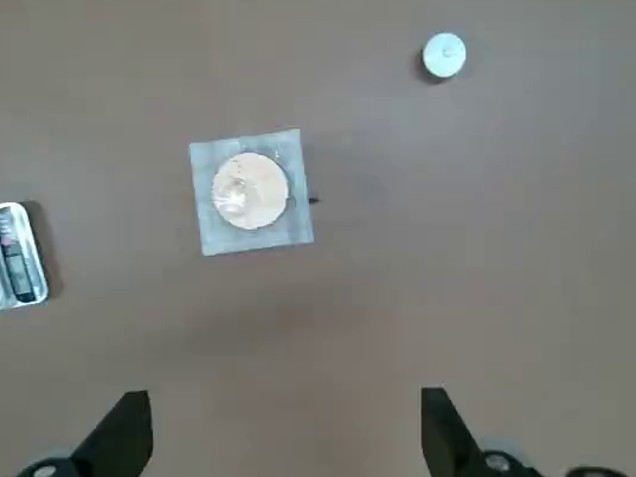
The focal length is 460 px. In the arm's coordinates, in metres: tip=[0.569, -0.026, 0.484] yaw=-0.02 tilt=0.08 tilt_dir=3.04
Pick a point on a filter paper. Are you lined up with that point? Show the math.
Filter paper: pixel (251, 192)
Going straight down, the gripper lands at: (338, 233)
Error right in the image: about -0.089 m
Error up in the image: about 0.060 m
Image right, in the arm's axes = (cos(yaw), sin(yaw)) = (cos(-0.02), sin(-0.02)) = (1.000, -0.020)
Image up, in the arm's axes = (-sin(yaw), cos(yaw)) = (0.020, 1.000)
Move = error right * image right + error up * image up = -0.089 * (1.000, -0.020) + 0.060 * (0.020, 1.000) = (-0.088, 0.062) m
Goal = tip + move = (0.569, -0.026) + (-0.088, 0.062) = (0.481, 0.036) m
Length of the move = sqrt((-0.088)^2 + 0.062^2) = 0.108 m
Lined up (within 0.02 m)? 0.108 >= 0.02, so no
